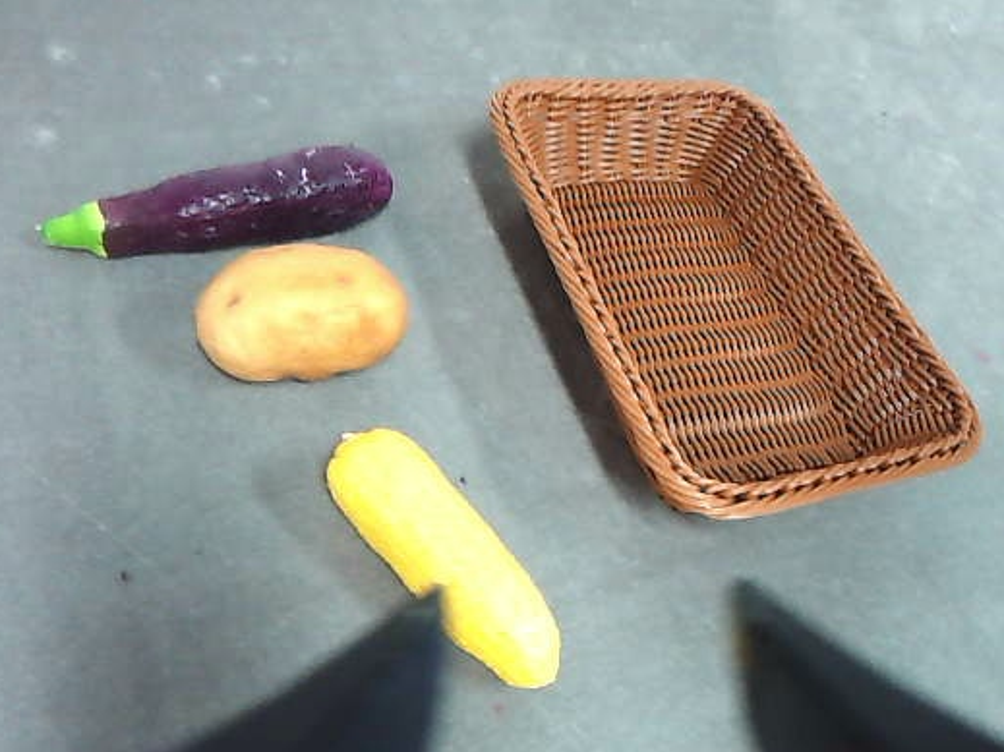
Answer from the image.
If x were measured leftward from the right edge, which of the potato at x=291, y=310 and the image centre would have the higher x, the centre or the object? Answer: the object
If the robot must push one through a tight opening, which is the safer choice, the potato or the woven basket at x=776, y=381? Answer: the potato
